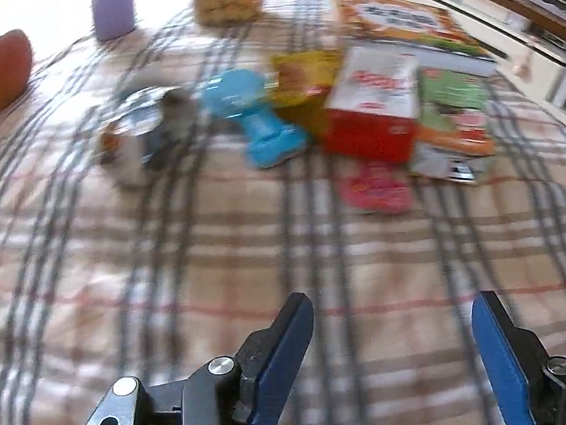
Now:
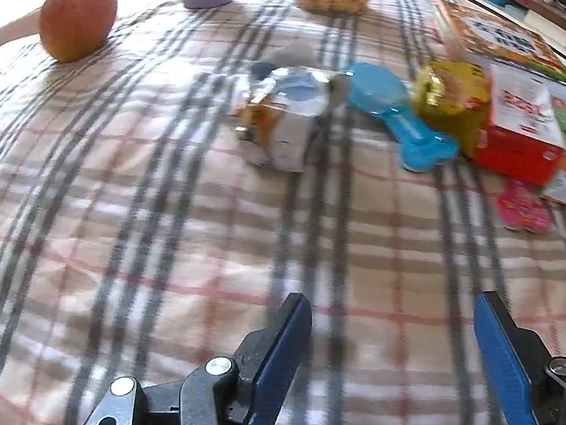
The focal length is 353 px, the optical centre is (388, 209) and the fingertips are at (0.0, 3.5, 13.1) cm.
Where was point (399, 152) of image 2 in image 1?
[250, 152]
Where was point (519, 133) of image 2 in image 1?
[358, 110]
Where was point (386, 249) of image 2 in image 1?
[222, 247]
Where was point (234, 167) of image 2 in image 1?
[105, 189]
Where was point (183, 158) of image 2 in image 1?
[67, 187]
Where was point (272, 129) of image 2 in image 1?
[116, 152]
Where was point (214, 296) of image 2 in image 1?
[83, 303]
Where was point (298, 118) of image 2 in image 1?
[132, 138]
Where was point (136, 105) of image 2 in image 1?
[39, 145]
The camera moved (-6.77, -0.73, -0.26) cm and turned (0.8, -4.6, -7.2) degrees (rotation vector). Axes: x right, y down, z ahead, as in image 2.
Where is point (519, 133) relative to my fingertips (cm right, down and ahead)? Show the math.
Same point in image 1: (358, 110)
Lens distortion: too large to triangulate
Depth ≈ 18.3 cm
Right of the camera ≈ 7.3 cm
Down from the camera ≈ -4.3 cm
Offset = (right, down, depth) − fingertips = (7.3, -4.3, 18.3) − (0.0, 3.5, 13.1) = (7.3, -7.8, 5.2) cm
Would closing now pinch that exact spot? no
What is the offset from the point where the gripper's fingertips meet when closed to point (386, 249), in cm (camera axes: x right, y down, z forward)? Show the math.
Same point in image 1: (222, 247)
Lens distortion: too large to triangulate
Depth ≈ 16.4 cm
Right of the camera = (x − centre x) × depth ÷ focal length = (386 − 388) × 16.4 ÷ 353 = -0.1 cm
Down from the camera = (y − centre y) × depth ÷ focal length = (249 − 209) × 16.4 ÷ 353 = 1.9 cm
Offset = (right, down, depth) − fingertips = (-0.1, 1.9, 16.4) − (0.0, 3.5, 13.1) = (-0.1, -1.6, 3.3) cm
Would closing now pinch that exact spot? no
